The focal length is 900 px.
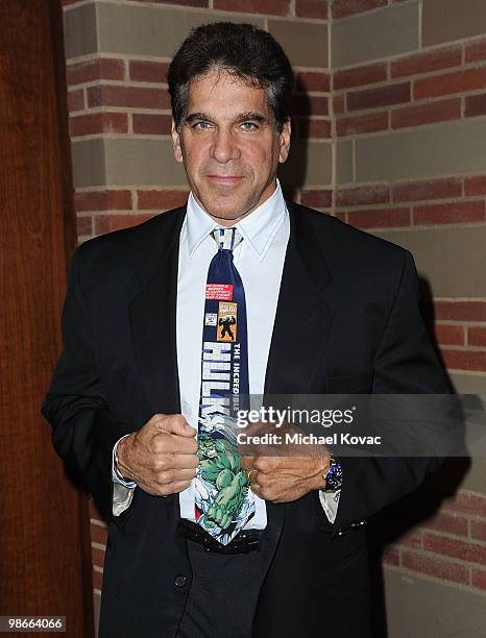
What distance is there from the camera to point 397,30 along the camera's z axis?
3.36m

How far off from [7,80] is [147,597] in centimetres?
186

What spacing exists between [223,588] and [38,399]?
140 centimetres

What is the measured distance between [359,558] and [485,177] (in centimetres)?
148

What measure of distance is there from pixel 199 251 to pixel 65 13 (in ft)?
4.51

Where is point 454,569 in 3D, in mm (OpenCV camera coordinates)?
(787, 935, 3367)

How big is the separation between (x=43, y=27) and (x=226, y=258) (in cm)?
145

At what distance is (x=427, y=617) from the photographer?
348cm

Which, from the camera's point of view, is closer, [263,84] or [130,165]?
[263,84]

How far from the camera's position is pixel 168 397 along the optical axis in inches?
84.4

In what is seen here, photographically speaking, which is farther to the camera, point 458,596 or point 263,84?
point 458,596

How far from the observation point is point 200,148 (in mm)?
2164

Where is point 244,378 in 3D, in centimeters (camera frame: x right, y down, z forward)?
(0, 14, 212)

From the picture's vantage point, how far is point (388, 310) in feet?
7.21

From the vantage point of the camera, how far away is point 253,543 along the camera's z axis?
2.11m

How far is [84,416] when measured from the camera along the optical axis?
2.24m

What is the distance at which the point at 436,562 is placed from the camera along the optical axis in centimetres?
343

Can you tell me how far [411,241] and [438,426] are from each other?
4.43 feet

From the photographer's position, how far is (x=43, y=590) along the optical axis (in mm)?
3371

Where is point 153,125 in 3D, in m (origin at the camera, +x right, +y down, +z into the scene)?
(-0.32, -0.69, 3.21)
